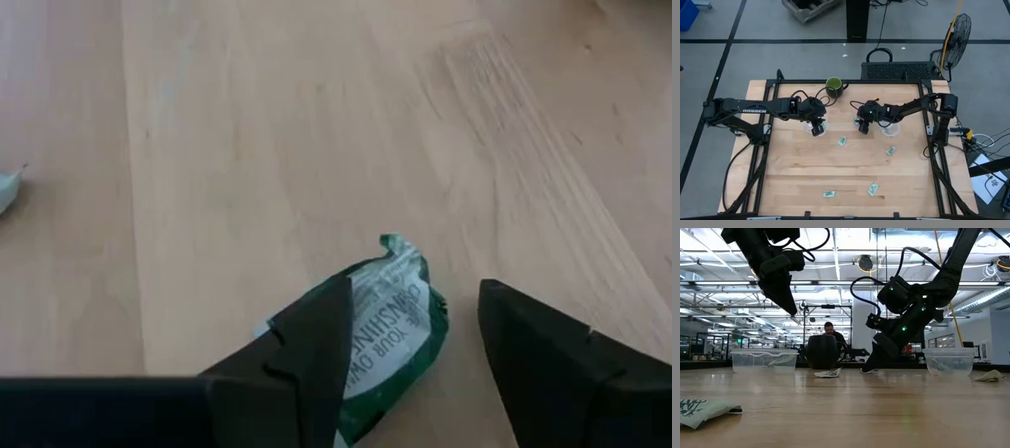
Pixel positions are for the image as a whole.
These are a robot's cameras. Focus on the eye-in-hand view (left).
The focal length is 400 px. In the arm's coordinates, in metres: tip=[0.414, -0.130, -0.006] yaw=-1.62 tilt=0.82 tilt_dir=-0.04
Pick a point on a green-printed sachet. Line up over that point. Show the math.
Green-printed sachet: pixel (392, 318)
Spot straight below the gripper: (414, 294)
Offset right in the picture ~ -0.006 m
Offset up in the picture ~ -0.009 m
Picture right, in the arm's axes = (cos(yaw), sin(yaw)) = (cos(-1.62), sin(-1.62)) = (-0.049, -0.999)
Picture up, in the arm's axes = (-sin(yaw), cos(yaw)) = (0.999, -0.049)
Move = offset right * picture right + offset up * picture up = -0.006 * (-0.049, -0.999) + (-0.009) * (0.999, -0.049) = (-0.009, 0.006) m
Goal = tip + move = (0.414, -0.130) + (-0.009, 0.006) = (0.405, -0.124) m
Distance to move = sqrt((-0.009)**2 + 0.006**2) = 0.011 m
Lined up before moving (within 0.02 m)? 0.011 < 0.02, so yes
